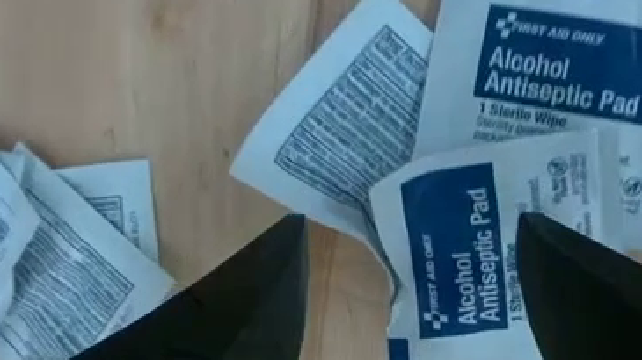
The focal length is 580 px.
Operator: Going sideways, which direction moves the gripper toward the white alcohol pad packet seen at (x=563, y=53): right or left? Answer in JSON.
Robot: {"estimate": "right"}
Operator: Given the white alcohol pad packet seen at (x=563, y=53), is the wipe packet seen at (x=451, y=202) left or right of it in the image? Answer in JSON.
Robot: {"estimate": "left"}
Operator: With respect to the picture, does the wipe packet seen at (x=451, y=202) head down or up to reach the white alcohol pad packet seen at (x=563, y=53)? Answer in JSON.
Robot: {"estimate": "up"}
